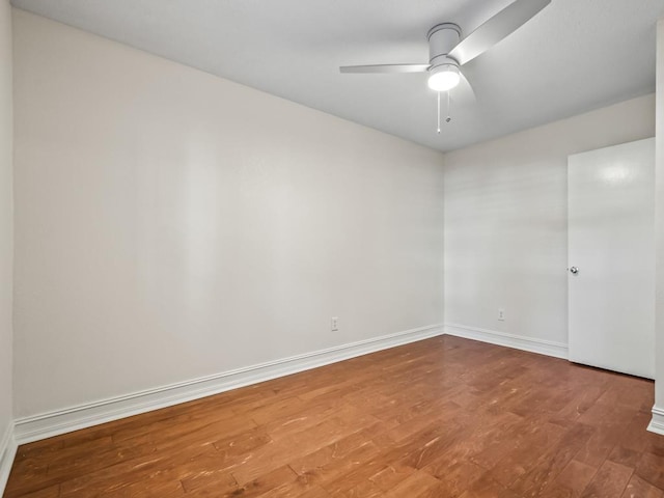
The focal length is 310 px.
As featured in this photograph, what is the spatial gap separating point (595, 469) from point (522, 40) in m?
2.46

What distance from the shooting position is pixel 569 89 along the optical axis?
2635mm

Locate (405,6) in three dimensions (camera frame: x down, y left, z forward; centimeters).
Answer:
(-133, -40, 172)

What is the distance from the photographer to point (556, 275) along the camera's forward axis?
3277 mm

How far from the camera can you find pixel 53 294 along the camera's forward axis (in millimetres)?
1842

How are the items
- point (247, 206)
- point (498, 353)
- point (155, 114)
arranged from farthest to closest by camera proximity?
point (498, 353), point (247, 206), point (155, 114)

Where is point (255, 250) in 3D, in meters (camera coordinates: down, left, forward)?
(0.01, 0.64, 2.63)

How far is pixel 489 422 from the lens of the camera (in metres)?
1.97

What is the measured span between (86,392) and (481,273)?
393cm

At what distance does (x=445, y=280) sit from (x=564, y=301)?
134 cm

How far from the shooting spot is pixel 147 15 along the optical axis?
5.98 feet

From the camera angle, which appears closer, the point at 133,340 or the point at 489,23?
the point at 489,23

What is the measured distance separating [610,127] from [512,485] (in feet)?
10.6

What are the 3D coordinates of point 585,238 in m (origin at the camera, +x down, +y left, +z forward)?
(-0.10, -2.41, 2.99)

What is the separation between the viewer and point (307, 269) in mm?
2938

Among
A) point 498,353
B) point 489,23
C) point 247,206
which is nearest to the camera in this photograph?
point 489,23

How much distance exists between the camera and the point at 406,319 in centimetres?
379

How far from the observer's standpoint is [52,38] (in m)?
1.85

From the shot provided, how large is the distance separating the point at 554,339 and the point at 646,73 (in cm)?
244

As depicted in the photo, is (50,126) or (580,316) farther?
(580,316)

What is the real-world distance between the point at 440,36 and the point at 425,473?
238 cm

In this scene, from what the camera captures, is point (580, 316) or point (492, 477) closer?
point (492, 477)

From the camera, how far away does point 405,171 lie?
151 inches
